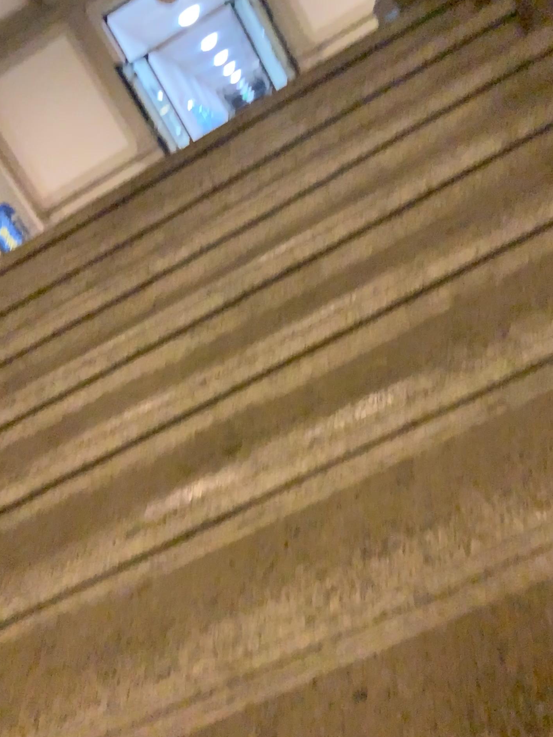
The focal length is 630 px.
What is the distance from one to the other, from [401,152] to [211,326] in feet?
2.77

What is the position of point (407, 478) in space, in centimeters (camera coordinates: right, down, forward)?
(28, 23, 133)

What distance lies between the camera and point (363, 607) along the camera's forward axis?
1.15 m

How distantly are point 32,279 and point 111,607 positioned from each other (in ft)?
5.43

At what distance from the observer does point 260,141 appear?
8.24ft

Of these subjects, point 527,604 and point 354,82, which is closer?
point 527,604

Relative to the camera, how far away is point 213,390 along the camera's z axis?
1746 millimetres

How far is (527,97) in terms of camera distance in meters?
1.88

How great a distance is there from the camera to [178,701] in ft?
4.20

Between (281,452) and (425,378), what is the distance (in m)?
0.36

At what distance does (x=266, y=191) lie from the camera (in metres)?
2.22

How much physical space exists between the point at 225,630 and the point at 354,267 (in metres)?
1.03

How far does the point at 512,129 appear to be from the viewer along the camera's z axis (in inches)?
70.4

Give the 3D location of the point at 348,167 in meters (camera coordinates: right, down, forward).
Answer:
(0.24, -0.67, 2.07)

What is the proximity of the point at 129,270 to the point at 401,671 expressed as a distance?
1751 millimetres

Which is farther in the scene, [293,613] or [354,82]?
[354,82]

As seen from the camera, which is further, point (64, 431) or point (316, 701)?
point (64, 431)

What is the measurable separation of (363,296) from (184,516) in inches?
29.3

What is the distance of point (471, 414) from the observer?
4.57 feet

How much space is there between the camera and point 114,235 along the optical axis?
8.66 ft

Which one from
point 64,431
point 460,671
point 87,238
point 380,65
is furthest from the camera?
point 87,238

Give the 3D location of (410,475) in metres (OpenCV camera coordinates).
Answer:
(0.28, 0.23, 1.33)

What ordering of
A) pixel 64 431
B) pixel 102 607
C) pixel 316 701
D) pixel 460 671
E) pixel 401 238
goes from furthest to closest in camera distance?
pixel 64 431
pixel 401 238
pixel 102 607
pixel 316 701
pixel 460 671
